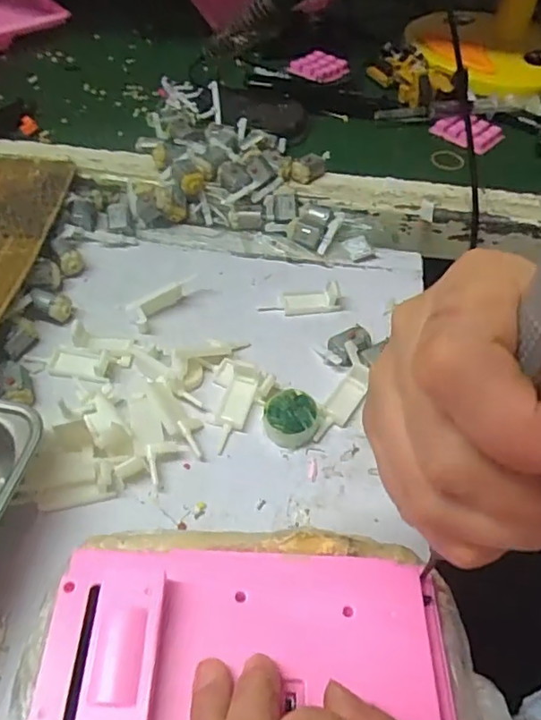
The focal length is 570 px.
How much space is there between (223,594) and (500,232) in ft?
1.268

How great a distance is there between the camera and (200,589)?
232 millimetres

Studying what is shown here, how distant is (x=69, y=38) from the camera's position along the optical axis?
64.5cm

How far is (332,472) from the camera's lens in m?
0.336

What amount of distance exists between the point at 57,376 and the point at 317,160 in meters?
0.277

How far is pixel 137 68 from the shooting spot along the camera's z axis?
0.627m

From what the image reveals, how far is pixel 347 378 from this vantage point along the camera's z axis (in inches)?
14.69

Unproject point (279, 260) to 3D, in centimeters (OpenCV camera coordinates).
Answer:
(0.7, -7.8, 45.2)

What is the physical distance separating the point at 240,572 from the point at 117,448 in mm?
125

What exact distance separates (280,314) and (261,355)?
0.041m

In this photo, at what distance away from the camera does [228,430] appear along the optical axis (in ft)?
1.140

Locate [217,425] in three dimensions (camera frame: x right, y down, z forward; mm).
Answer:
(-33, 41, 353)

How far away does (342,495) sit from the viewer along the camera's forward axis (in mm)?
327

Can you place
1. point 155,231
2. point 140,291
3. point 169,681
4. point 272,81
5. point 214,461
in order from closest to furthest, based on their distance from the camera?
point 169,681
point 214,461
point 140,291
point 155,231
point 272,81

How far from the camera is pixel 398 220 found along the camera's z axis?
481 mm

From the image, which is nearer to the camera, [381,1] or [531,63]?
[531,63]

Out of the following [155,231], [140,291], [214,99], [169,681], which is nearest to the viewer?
[169,681]

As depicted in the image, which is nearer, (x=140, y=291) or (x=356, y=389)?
(x=356, y=389)

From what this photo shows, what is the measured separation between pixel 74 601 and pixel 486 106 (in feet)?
1.954

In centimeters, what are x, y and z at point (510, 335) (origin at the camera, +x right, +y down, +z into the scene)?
(5.5, -0.6, 13.2)

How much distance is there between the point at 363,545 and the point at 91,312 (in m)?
0.253

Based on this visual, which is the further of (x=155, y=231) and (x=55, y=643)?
(x=155, y=231)

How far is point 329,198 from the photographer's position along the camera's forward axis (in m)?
0.482
